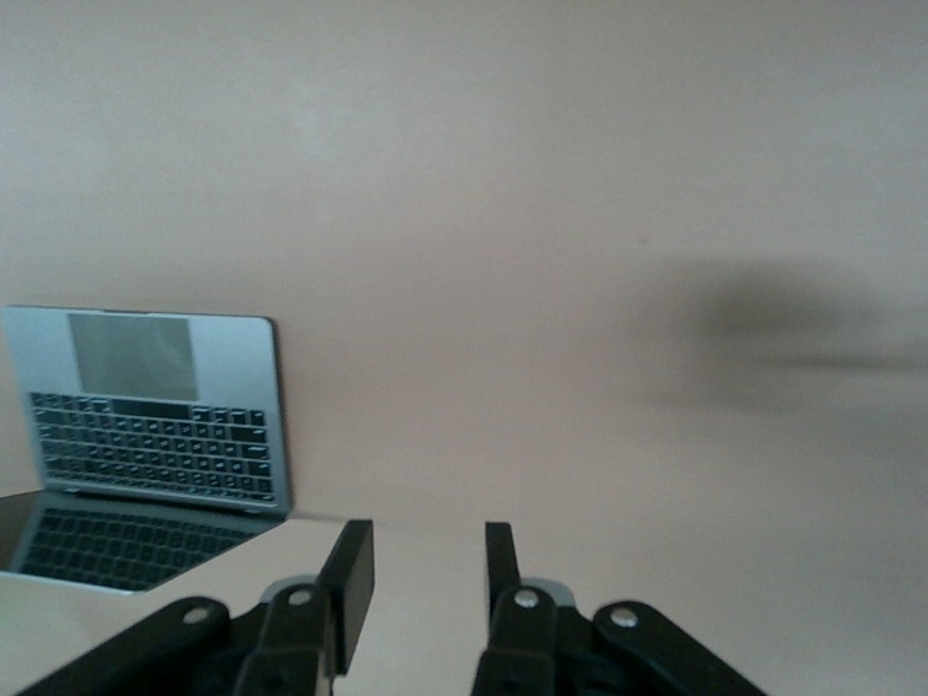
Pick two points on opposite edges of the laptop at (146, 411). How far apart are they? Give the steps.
True size ~ 25.1 cm
Edges: (144, 588), (148, 314)
Size in pixels = sqrt((148 - 144)**2 + (588 - 314)**2) = 274 px
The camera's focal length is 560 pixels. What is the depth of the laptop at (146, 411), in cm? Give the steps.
Distance from the camera = focal length * true size / size in pixels = 560 * 25.1 / 274 = 51.3 cm
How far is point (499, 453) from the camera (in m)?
0.52
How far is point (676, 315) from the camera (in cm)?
46.2
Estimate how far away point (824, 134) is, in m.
0.41
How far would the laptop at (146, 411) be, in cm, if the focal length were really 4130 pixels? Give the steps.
Distance from the camera = focal length * true size / size in pixels = 4130 * 25.1 / 274 = 378.3 cm
